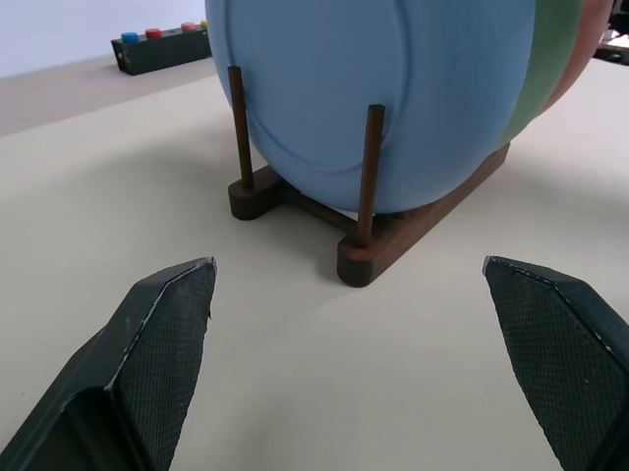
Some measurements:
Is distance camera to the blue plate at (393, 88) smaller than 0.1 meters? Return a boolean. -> false
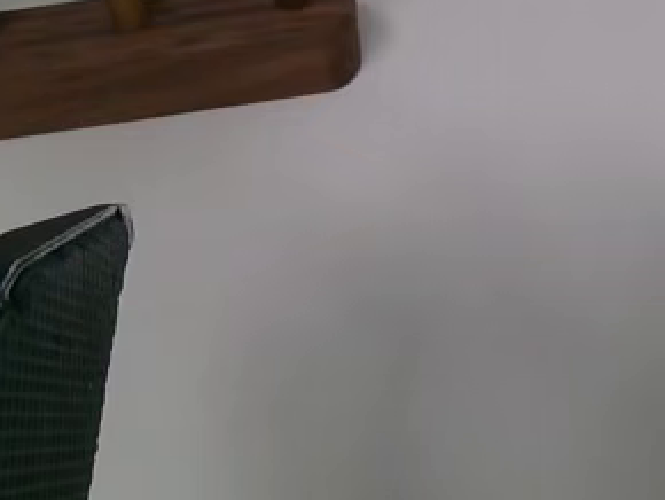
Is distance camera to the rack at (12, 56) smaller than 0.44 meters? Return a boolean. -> true
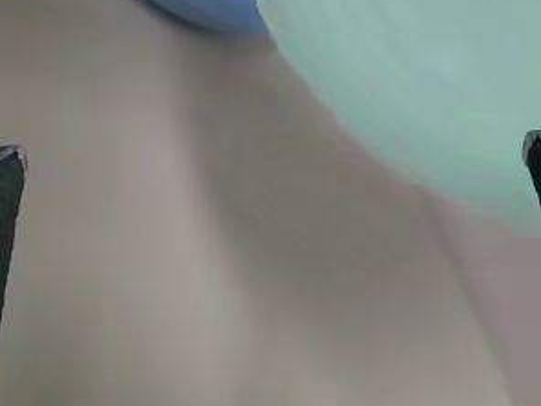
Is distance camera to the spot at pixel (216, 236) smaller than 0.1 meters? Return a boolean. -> false
